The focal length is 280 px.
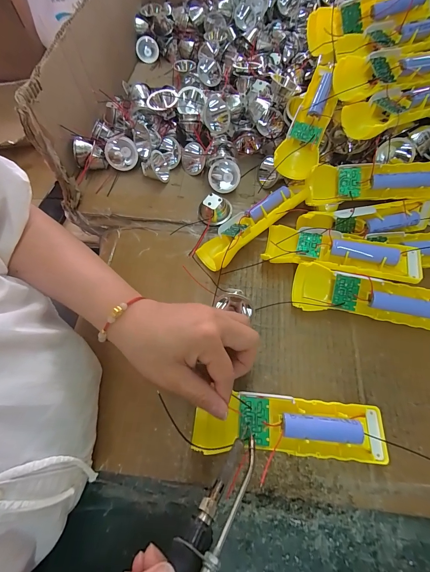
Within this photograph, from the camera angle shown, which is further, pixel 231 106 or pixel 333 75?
pixel 231 106

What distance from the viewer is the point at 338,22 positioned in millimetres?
304

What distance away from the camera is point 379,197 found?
31.0 centimetres

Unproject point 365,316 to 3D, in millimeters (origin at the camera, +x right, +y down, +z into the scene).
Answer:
(159, 30, 298)

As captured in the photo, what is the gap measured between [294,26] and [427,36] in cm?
25.9

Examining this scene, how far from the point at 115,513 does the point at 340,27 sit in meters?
0.556

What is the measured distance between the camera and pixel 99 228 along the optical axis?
0.362m

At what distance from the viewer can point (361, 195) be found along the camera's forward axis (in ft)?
1.033

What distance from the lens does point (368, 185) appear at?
30.7cm

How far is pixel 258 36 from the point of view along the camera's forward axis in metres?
0.414

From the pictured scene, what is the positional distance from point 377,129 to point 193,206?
0.225 meters

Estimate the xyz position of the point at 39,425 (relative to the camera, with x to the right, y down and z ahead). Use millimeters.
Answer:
(-117, 90, 201)

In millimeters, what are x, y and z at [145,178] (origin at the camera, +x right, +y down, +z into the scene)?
(-97, -153, 375)

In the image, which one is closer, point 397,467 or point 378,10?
point 397,467

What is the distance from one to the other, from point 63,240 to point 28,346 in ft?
0.334

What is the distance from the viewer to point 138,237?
0.358 meters

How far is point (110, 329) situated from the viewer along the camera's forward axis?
0.227 metres

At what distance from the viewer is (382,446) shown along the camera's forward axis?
244mm

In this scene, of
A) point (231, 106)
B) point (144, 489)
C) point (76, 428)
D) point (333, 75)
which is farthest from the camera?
point (231, 106)

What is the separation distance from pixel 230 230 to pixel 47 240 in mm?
193

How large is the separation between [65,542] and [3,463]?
0.118m

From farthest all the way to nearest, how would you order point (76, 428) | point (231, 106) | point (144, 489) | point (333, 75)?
1. point (231, 106)
2. point (333, 75)
3. point (144, 489)
4. point (76, 428)

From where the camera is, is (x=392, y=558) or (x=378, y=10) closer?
(x=392, y=558)
